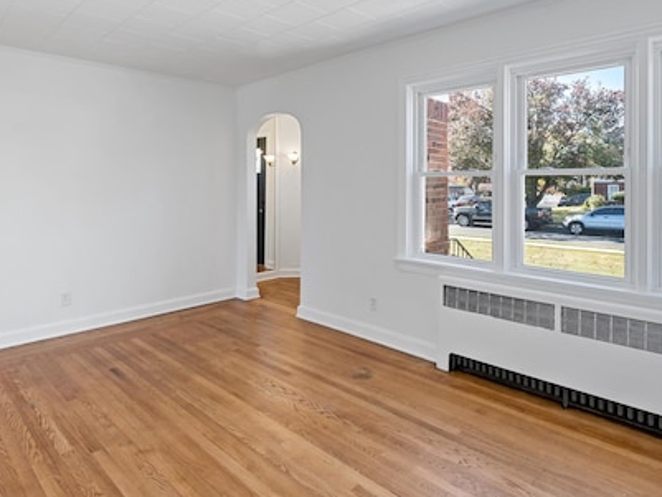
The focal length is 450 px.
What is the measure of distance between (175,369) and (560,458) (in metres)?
2.65

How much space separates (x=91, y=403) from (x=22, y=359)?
1235 millimetres

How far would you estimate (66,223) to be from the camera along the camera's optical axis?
14.2 feet

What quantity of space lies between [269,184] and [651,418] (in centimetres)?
605

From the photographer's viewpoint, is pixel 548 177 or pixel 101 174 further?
pixel 101 174

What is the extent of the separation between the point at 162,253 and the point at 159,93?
1778mm

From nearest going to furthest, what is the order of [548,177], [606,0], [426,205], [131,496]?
[131,496] → [606,0] → [548,177] → [426,205]

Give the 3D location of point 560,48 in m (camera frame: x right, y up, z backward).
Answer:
(1.52, 1.33, -2.92)

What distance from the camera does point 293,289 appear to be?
641cm

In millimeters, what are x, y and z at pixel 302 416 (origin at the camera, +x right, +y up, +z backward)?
(-177, -1025, -2892)

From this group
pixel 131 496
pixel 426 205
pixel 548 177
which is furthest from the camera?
pixel 426 205

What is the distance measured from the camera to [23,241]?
13.4ft

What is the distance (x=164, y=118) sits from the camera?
4916mm

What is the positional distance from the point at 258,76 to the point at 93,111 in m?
1.76

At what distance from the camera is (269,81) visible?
507 cm

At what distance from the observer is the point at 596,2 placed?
9.02 feet

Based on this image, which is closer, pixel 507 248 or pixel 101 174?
pixel 507 248

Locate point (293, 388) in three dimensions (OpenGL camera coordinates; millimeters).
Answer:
(-272, -975, -3288)

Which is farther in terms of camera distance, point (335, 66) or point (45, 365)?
point (335, 66)

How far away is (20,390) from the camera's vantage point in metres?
3.21

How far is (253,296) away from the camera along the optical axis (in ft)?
19.0

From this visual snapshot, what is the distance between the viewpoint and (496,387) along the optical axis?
10.9ft

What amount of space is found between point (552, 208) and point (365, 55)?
2.12m
